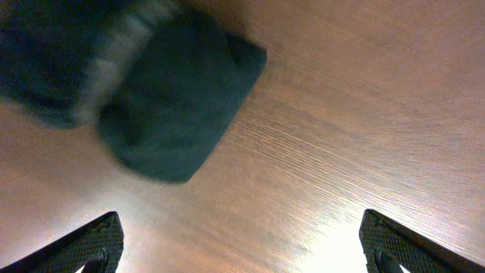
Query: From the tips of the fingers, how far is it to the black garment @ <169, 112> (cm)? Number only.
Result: 10.6
